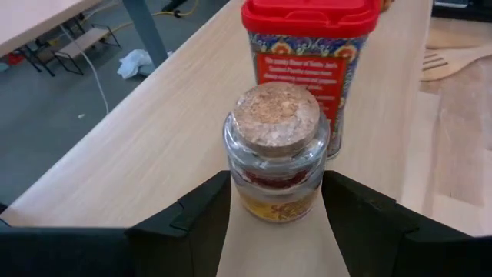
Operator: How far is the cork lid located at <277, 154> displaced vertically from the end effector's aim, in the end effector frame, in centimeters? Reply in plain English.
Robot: To line the gripper up with the cork lid located at <277, 154> in its own frame, it must move 2.1 cm up.
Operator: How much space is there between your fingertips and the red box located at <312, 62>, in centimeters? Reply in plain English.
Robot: The red box located at <312, 62> sits 5.3 cm from the gripper's fingertips.
